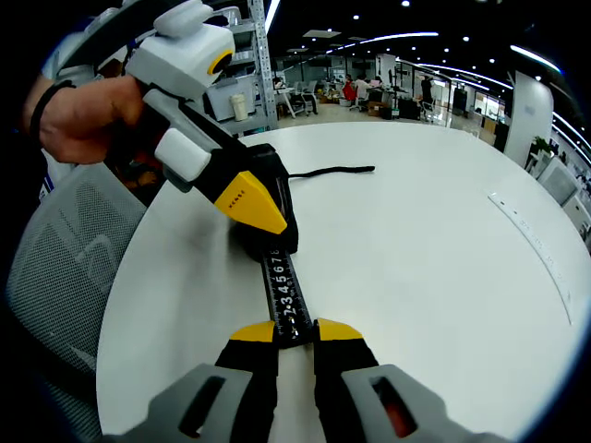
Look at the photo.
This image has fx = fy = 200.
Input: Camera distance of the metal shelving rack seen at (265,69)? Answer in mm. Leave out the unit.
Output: 685
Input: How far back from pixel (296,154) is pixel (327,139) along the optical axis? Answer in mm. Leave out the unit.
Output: 53
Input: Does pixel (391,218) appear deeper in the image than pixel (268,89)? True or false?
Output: false
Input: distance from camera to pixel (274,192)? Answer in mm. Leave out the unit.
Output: 147
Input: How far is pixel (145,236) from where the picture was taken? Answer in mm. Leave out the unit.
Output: 214
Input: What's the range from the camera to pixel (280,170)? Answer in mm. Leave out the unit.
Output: 148
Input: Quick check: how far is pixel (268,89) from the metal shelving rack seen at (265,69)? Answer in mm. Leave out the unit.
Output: 111
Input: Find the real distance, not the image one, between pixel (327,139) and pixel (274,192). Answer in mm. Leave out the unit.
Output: 314
